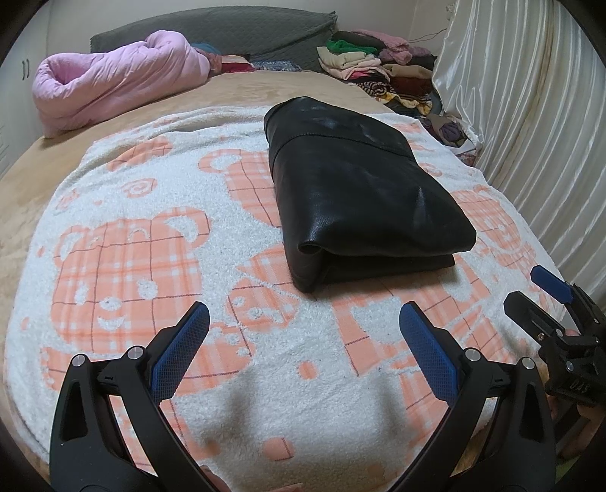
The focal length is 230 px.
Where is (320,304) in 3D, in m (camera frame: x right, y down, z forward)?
(0.015, 0.055, 0.198)

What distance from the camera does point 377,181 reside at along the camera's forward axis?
20.1 cm

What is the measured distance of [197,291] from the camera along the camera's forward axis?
192 millimetres

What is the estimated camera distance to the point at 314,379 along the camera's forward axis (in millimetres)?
154

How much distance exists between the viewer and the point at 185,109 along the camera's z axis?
0.59 meters

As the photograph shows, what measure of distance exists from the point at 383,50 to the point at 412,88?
38.8 centimetres

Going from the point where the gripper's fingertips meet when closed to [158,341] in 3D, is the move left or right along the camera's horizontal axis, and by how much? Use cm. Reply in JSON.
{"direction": "left", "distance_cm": 5.6}

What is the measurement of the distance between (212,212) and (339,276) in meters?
0.17

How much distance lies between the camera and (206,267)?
212 mm

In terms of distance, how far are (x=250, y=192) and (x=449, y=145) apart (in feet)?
5.13

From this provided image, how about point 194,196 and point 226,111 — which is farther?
point 226,111

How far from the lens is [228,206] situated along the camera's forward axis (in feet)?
0.93

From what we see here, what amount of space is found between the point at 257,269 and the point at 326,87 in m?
1.16

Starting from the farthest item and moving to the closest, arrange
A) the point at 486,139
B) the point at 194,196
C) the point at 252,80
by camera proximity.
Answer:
the point at 486,139 > the point at 252,80 > the point at 194,196

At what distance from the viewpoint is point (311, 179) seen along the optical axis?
189mm

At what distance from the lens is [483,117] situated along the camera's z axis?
117.0cm

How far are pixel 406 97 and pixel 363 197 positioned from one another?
1823 mm

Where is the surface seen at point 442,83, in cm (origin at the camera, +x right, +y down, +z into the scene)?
(112.9, -127.4, 130.0)

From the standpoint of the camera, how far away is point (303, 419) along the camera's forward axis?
133mm

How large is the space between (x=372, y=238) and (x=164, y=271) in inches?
7.64

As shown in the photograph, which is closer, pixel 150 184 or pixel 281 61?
pixel 150 184

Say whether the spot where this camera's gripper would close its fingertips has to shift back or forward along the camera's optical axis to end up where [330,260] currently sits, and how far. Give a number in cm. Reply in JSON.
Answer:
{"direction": "forward", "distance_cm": 6.2}

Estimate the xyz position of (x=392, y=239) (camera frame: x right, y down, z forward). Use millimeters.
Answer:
(73, -2, 178)

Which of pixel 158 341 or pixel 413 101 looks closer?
pixel 158 341

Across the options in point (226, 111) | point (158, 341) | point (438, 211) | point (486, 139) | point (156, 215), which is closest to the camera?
point (158, 341)

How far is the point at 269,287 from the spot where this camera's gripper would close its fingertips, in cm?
8.0

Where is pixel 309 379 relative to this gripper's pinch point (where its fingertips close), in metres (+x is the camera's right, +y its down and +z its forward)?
(0.006, 0.069, 0.023)
